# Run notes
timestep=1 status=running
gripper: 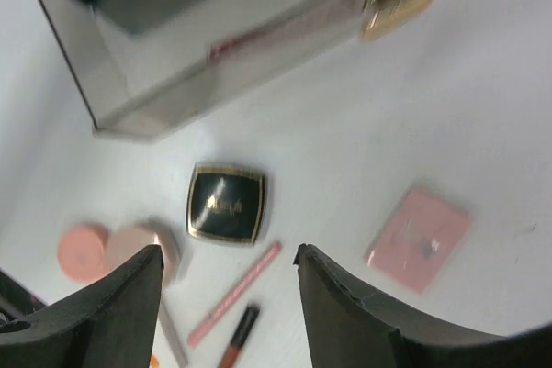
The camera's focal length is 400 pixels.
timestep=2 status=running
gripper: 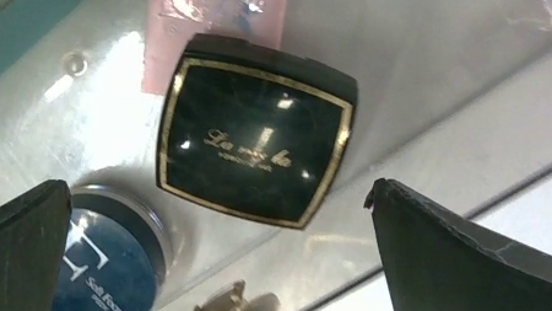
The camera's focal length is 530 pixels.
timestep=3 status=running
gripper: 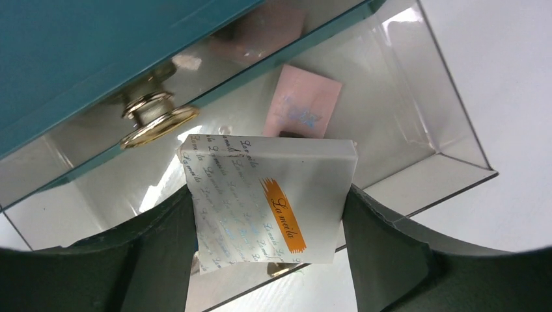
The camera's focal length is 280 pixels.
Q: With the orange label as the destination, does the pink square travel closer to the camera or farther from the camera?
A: closer
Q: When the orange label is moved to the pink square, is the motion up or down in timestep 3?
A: up
